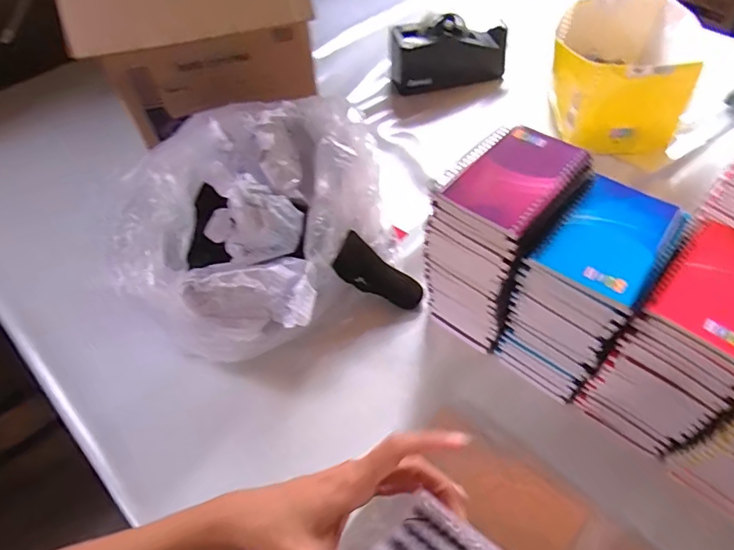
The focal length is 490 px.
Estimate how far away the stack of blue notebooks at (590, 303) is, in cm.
48.7
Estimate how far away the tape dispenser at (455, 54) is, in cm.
86.3
